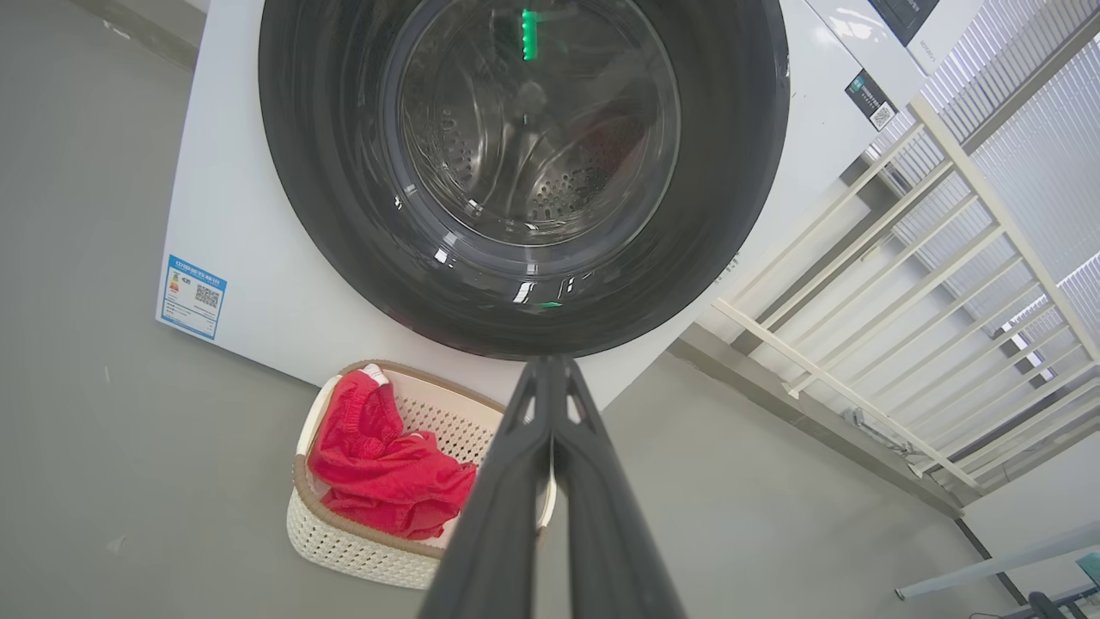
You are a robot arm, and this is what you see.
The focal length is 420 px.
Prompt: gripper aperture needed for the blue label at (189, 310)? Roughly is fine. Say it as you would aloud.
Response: Eight centimetres.

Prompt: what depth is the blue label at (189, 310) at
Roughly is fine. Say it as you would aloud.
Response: Fifty-three centimetres.

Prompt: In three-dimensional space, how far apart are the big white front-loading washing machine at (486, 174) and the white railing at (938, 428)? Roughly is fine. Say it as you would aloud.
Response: Two hundred eighty-two centimetres.

